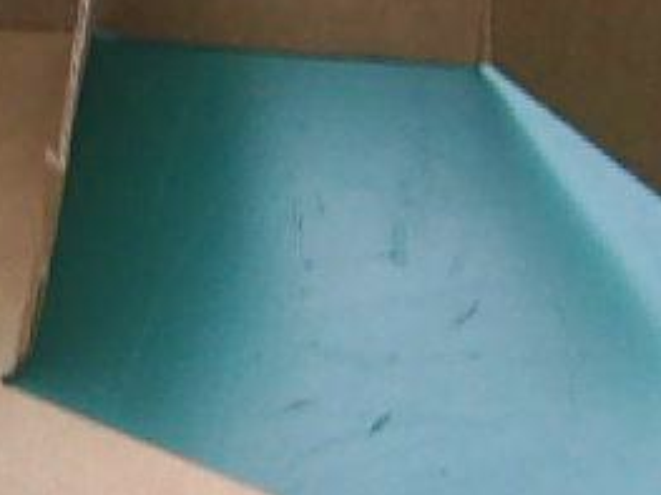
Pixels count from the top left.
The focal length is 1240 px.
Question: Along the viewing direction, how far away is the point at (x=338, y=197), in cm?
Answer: About 30.5 centimetres.

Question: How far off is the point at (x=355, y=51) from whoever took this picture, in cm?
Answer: About 32.8 centimetres.

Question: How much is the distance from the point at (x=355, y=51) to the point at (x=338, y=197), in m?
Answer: About 0.046 metres.

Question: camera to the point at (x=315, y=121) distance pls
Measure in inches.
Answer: About 12.4 inches.

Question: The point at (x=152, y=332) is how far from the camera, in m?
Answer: About 0.290 metres.

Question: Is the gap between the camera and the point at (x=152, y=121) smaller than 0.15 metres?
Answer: No.

